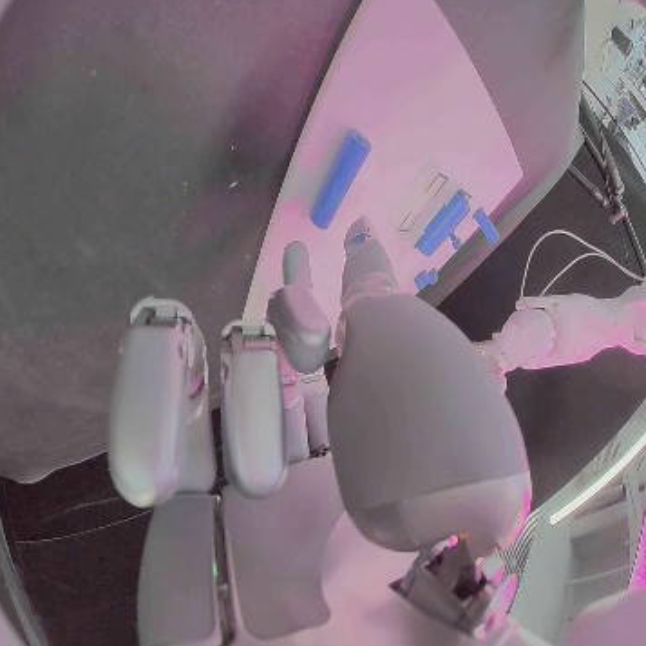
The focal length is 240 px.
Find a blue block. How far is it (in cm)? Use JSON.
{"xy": [355, 149], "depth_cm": 11.4}
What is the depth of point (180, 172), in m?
0.087
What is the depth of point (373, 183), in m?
0.163
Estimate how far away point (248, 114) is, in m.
0.088
